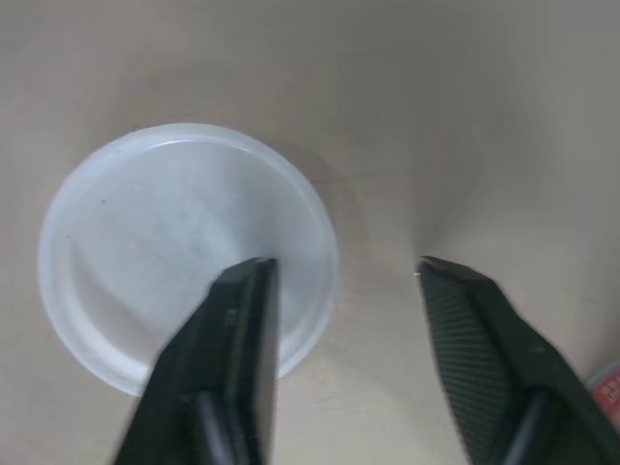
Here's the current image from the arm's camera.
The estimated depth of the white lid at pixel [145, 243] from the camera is 10 cm.
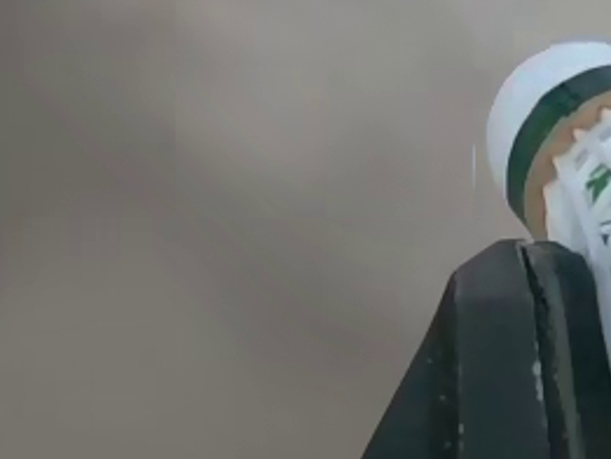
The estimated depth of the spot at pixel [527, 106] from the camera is 11 cm.
